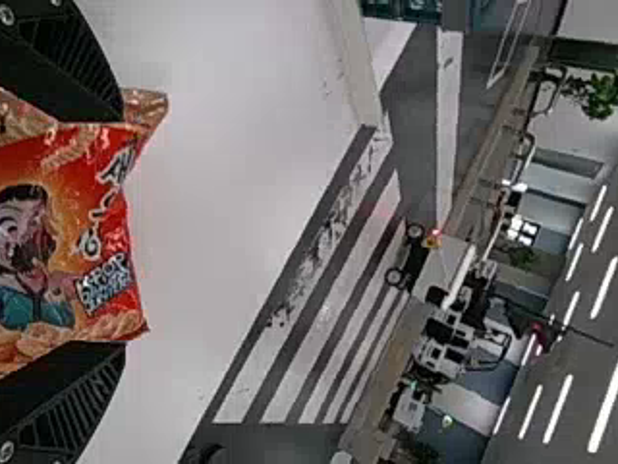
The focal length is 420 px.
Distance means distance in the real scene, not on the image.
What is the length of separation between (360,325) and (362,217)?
1.662m

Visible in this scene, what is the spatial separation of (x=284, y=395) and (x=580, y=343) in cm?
698.3

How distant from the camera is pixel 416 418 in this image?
8603 millimetres

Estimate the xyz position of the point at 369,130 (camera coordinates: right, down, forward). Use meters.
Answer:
(0.388, -0.658, 2.747)

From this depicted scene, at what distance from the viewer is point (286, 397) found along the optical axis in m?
3.318

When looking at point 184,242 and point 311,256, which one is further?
point 311,256

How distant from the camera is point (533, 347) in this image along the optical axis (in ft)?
41.187

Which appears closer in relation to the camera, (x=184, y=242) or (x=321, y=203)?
(x=184, y=242)

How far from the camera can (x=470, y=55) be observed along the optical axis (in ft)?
14.162

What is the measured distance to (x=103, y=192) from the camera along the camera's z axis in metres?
0.264

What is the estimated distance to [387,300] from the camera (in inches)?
204.04

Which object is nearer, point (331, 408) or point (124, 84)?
point (124, 84)

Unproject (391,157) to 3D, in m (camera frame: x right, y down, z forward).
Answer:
(0.637, -0.585, 3.347)

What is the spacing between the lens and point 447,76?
12.681ft

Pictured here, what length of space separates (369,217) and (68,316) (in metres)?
3.217

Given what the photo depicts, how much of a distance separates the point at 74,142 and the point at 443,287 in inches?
174.08

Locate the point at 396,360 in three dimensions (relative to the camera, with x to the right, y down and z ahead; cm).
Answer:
(146.4, 216.5, 719.0)

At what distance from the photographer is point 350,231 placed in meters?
3.138

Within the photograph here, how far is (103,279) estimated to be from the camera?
295 mm

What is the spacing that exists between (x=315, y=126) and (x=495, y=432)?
14.633 meters

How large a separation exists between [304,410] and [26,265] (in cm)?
397.8

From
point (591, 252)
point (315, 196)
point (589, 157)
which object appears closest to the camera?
point (315, 196)

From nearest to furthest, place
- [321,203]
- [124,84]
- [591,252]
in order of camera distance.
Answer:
[124,84], [321,203], [591,252]
